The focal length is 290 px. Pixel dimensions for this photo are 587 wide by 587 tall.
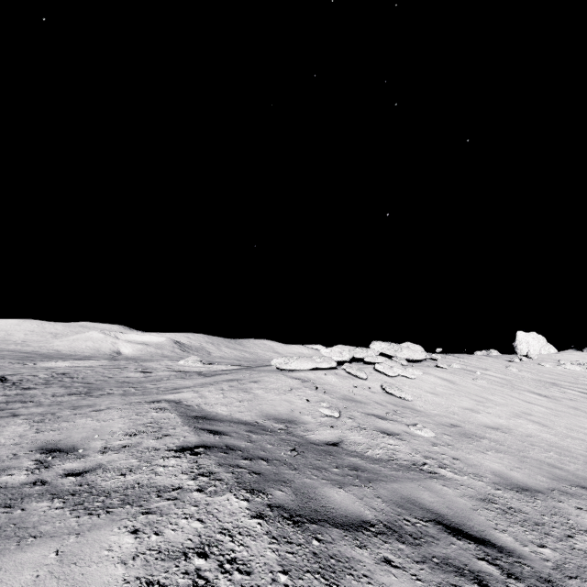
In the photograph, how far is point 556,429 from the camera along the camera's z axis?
349 inches

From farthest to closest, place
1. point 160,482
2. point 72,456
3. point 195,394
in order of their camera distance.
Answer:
point 195,394 > point 72,456 > point 160,482

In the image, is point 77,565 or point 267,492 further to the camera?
point 267,492

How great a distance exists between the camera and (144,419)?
6051 millimetres

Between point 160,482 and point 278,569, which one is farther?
point 160,482

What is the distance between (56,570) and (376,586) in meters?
2.28

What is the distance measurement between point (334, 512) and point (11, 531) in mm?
2856

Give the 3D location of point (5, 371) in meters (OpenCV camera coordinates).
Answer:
(-23.07, 6.27, 23.47)

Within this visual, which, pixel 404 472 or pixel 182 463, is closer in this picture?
pixel 182 463

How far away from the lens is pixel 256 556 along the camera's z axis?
2242mm

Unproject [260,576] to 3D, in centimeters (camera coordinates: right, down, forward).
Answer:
(-24, 201, 208)

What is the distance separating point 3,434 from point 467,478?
344 inches

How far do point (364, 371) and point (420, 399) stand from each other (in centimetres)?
207

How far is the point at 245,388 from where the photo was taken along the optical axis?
885 centimetres

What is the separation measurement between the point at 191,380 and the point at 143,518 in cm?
1022

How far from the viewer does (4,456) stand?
4613 mm

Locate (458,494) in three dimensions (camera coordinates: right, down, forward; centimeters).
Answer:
(233, 285, 415)

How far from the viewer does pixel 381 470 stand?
4.54 m

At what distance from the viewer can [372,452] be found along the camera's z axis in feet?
17.9

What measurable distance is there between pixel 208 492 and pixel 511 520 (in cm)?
384

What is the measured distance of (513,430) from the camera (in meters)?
8.31

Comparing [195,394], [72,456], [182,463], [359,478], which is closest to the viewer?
[182,463]

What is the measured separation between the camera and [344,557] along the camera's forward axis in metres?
2.42
